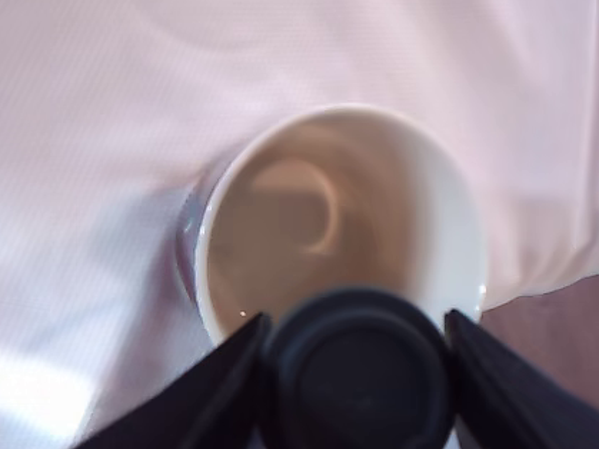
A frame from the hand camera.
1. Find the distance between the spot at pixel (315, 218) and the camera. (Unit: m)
0.234
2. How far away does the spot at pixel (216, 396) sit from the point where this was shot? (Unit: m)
0.099
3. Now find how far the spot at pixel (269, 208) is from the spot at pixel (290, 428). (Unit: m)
0.131
